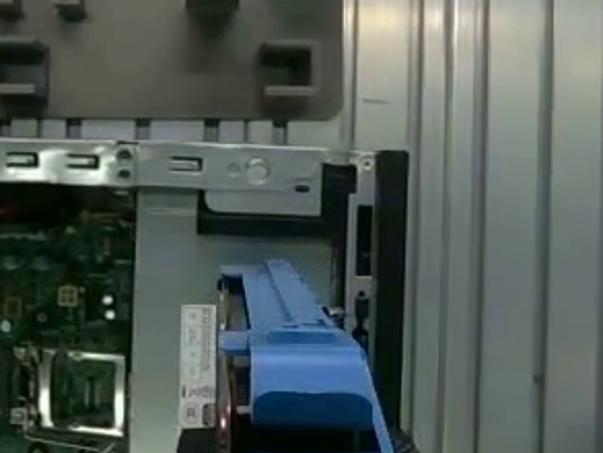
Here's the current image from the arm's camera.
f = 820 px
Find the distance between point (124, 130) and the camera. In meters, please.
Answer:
0.460 meters
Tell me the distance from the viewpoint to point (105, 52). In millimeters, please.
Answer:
451 millimeters
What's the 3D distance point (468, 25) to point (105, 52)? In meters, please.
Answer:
0.214 meters
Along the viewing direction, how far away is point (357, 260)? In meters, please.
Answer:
0.314 meters
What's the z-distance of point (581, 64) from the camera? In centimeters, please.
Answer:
49.6 centimeters
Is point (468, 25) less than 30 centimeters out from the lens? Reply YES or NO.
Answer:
NO
